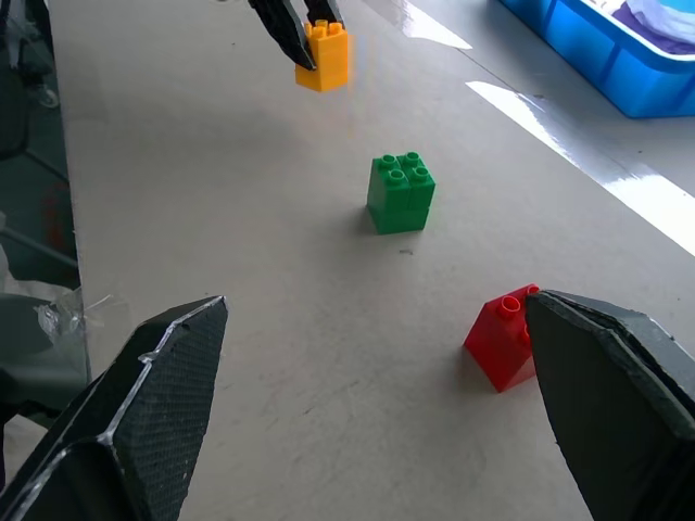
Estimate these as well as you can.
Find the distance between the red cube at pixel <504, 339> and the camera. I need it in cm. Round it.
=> 19
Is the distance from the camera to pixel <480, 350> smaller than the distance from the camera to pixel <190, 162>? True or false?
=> true
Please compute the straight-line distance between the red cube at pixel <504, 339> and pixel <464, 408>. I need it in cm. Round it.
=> 4
